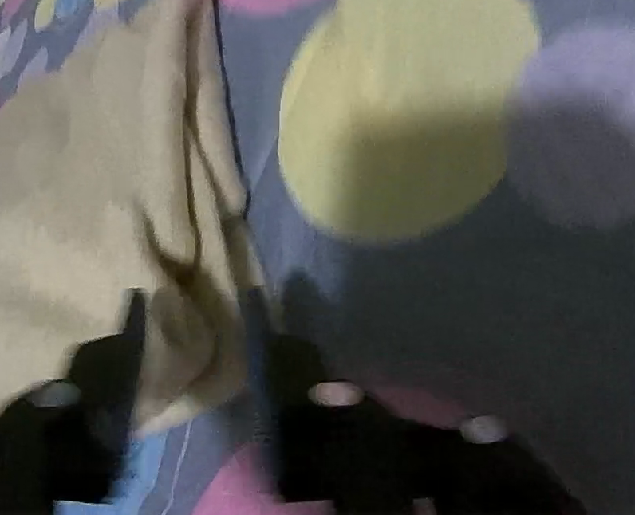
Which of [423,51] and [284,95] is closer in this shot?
[423,51]

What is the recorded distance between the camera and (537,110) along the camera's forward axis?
0.11m

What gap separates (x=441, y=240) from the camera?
122 millimetres

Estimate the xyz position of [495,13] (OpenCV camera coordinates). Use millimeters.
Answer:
(56, -67, 125)

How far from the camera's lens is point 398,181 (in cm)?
13.6

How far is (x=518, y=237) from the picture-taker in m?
0.11

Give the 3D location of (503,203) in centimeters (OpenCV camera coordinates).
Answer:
(4.6, -1.1, 11.4)

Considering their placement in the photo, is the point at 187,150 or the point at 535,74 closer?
the point at 535,74

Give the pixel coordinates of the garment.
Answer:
(69,207)

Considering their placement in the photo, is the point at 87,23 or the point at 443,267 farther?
the point at 87,23

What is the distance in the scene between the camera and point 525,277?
106mm

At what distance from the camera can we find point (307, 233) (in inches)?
5.96

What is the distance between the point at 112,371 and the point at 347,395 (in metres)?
0.04

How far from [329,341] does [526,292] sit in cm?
5.5

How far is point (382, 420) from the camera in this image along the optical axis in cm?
8.0

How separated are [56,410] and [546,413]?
0.310 feet

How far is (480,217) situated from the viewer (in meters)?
0.12

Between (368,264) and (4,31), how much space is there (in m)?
0.66
